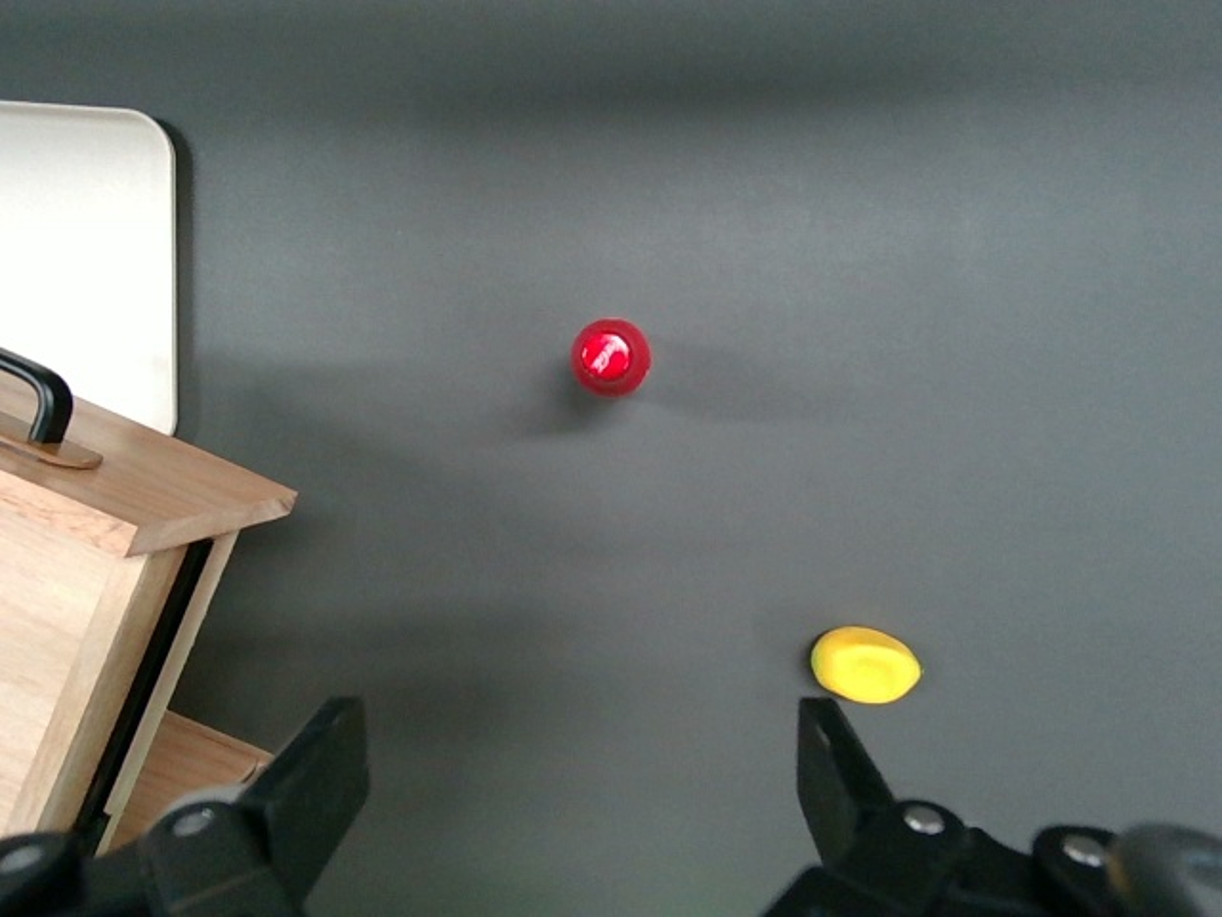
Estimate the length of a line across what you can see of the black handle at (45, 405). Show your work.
Real span ≈ 3.7 cm
Edge pixels: (27, 360), (60, 441)
Span in pixels = √((60 - 27)² + (441 - 360)²) = 87 px
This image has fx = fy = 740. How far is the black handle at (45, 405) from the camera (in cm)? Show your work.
Distance = focal length × real span / span in pixels = 740 × 3.7 / 87 = 31.5 cm
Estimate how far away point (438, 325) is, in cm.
58.9
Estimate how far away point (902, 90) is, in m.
0.57
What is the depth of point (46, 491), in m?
0.28
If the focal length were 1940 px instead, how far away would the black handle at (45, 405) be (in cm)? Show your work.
Distance = focal length × real span / span in pixels = 1940 × 3.7 / 87 = 82.5 cm
